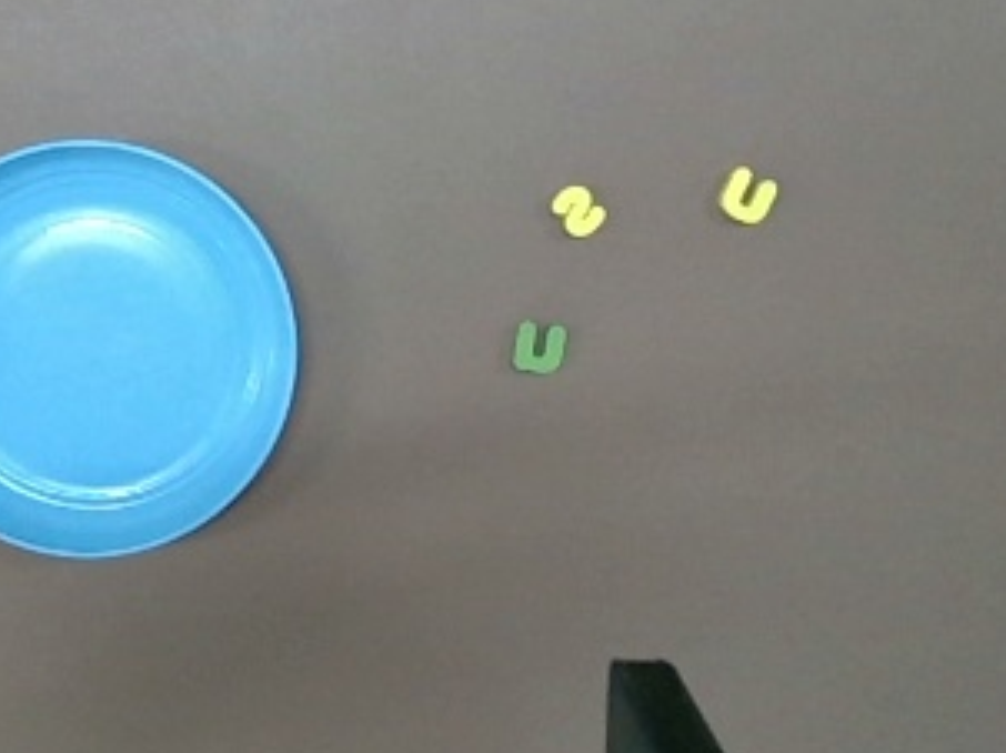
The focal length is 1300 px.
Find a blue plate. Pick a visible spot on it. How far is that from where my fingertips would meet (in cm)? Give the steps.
Where the fingertips would meet: pixel (232, 689), depth ≈ 16.4 cm
Blue plate: pixel (88, 348), depth ≈ 62.6 cm
Ahead = object depth - fingertip depth = 62.6 - 16.4 = 46.2 cm
Right of the fingertips ≈ -9.9 cm
Down from the fingertips ≈ 0.9 cm
Straight-line distance = √(ahead² + right² + down²) = √(46.2² + (-9.9)² + 0.9²) = 47.3 cm
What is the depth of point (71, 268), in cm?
62.4
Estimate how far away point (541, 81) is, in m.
0.629
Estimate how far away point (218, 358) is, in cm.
62.6
